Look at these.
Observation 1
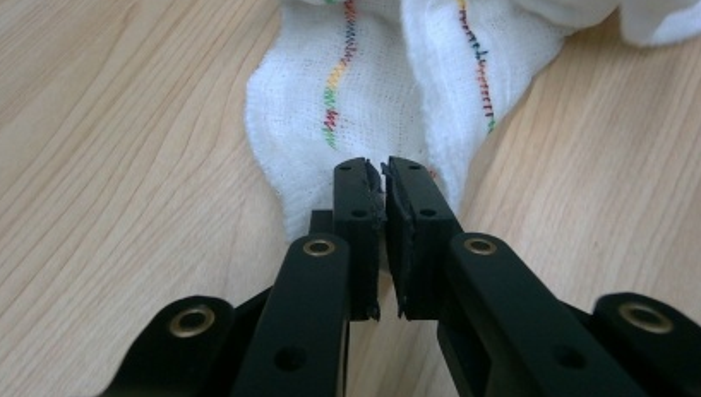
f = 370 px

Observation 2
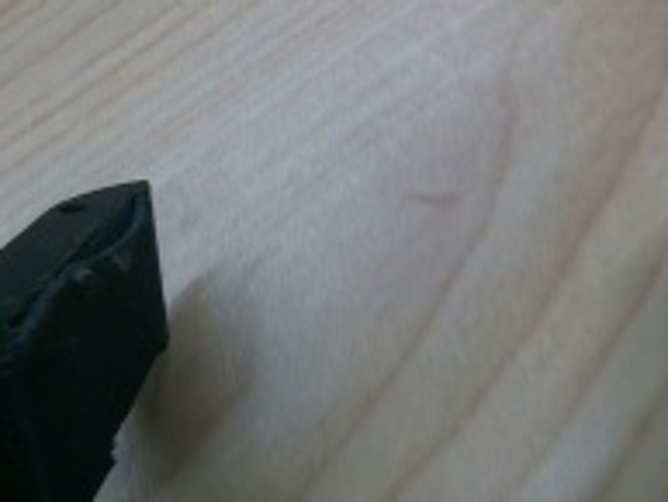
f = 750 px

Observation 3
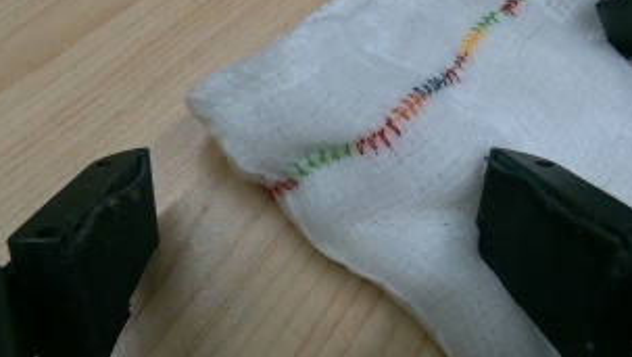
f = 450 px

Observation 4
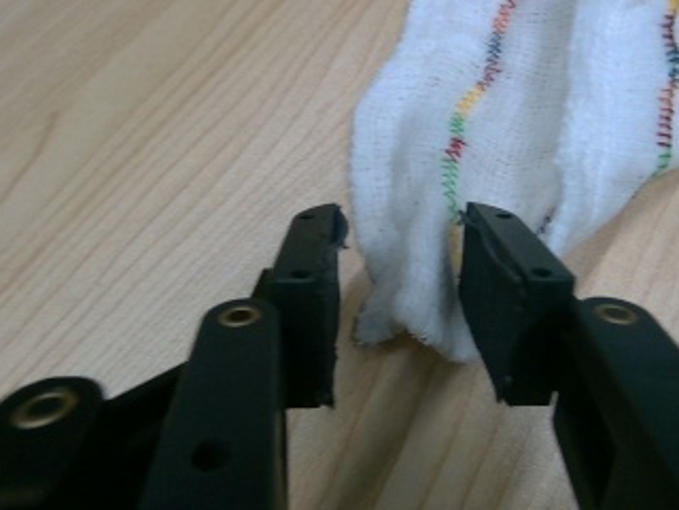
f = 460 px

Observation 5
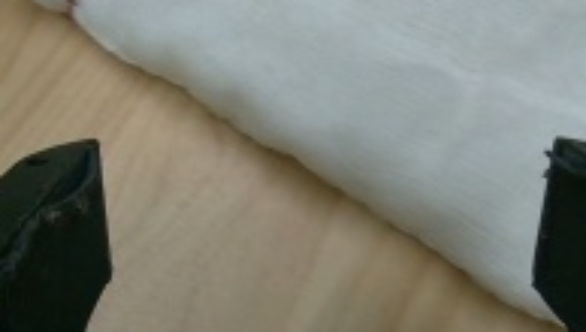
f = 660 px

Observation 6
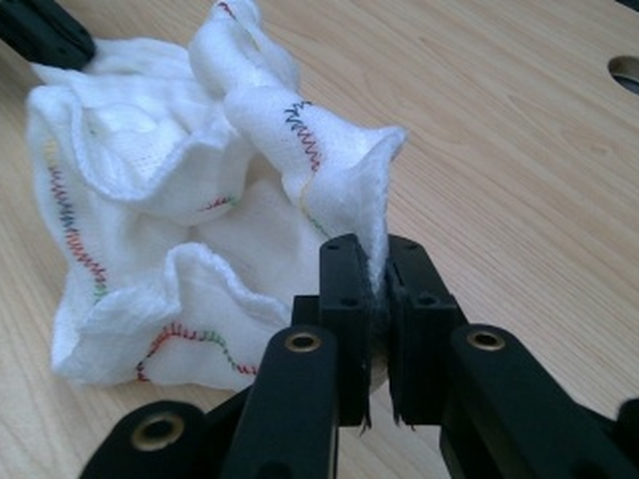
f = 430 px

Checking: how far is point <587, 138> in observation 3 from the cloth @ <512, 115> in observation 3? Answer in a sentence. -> From point <587, 138> in observation 3 to the cloth @ <512, 115> in observation 3 it is 1.6 centimetres.
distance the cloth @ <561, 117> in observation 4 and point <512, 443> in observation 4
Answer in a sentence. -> Going straight from the cloth @ <561, 117> in observation 4 to point <512, 443> in observation 4 covers 7.9 centimetres.
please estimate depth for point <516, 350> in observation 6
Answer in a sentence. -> Relative to the camera, point <516, 350> in observation 6 sits at a depth of 6.6 centimetres.
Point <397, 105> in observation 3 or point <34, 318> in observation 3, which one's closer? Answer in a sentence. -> Of point <397, 105> in observation 3 and point <34, 318> in observation 3, the one nearer the lens is point <34, 318> in observation 3.
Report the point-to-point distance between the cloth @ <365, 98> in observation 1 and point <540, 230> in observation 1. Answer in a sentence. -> The Euclidean distance from the cloth @ <365, 98> in observation 1 to point <540, 230> in observation 1 measures 7.0 centimetres.
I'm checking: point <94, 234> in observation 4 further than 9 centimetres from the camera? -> yes
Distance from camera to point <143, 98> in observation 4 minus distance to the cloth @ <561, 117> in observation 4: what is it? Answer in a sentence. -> Subtracting the depth of the cloth @ <561, 117> in observation 4 from that of point <143, 98> in observation 4 gives 2.9 centimetres.
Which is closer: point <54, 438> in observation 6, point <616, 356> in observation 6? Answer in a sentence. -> From the camera's viewpoint, the closer of point <54, 438> in observation 6 and point <616, 356> in observation 6 is point <54, 438> in observation 6.
